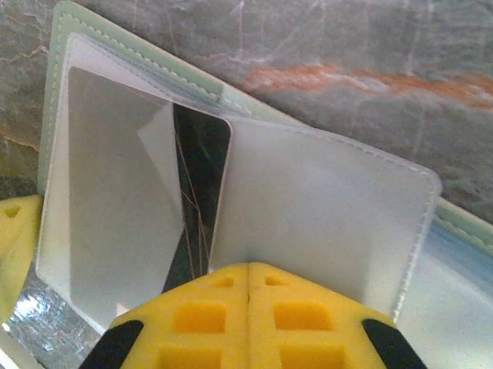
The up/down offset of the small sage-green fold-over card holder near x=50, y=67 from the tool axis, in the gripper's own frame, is 45 millimetres up.
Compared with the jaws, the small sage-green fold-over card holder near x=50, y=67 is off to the left.
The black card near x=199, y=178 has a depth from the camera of 97 millimetres.
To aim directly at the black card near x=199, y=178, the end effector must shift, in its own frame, up.
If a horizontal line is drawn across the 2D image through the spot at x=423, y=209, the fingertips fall below it.
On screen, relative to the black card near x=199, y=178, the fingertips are lower.
